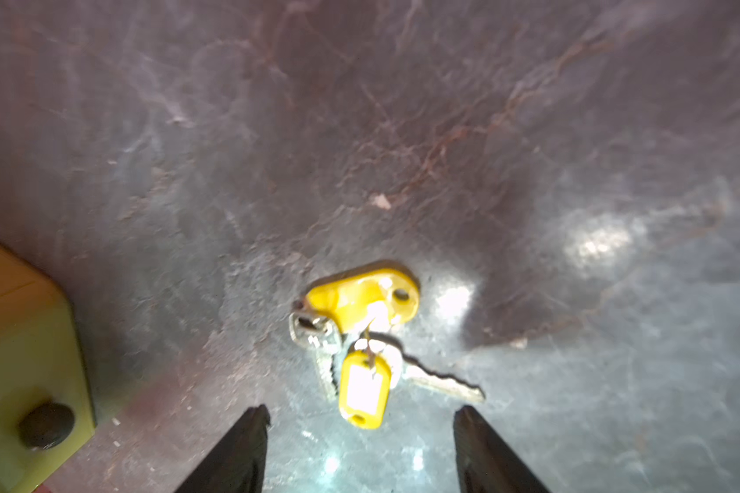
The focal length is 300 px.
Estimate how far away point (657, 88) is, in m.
0.064
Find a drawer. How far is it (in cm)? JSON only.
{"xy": [9, 319], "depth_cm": 17.0}
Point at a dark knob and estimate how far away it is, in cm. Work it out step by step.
Pixel: (46, 426)
Endpoints: (32, 409), (61, 442)
Span in the image = √((61 - 32)² + (442 - 409)²) = 44 px
True span ≈ 3.0 cm
Distance from the camera = focal length × true span / span in the image = 300 × 3.0 / 44 = 20.5 cm
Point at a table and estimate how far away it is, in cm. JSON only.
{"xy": [532, 136], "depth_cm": 7.5}
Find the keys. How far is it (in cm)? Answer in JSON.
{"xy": [362, 355], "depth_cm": 12.4}
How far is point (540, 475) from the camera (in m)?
0.123
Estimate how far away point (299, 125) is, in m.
0.094
